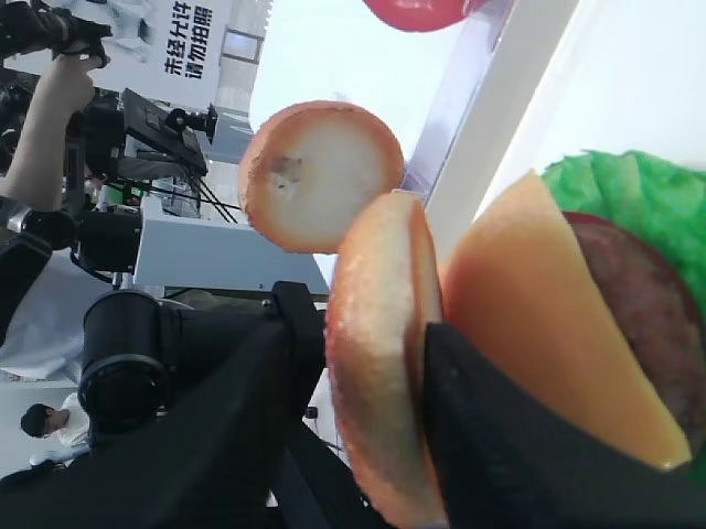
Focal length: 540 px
how much distance between gripper fingers and the dark patty at 641,287
(Unit: mm) 78
